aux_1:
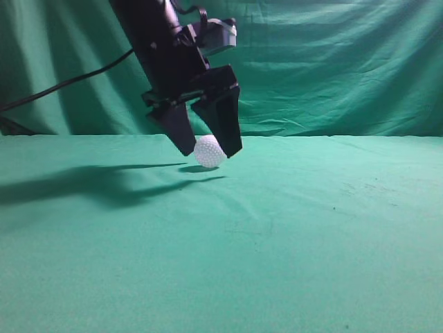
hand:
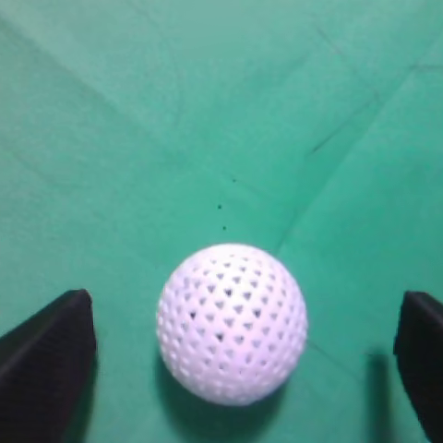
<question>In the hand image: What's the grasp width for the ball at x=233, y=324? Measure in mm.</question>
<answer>Just about 38 mm.</answer>
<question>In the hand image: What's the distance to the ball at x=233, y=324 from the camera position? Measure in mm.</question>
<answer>Close to 107 mm.</answer>
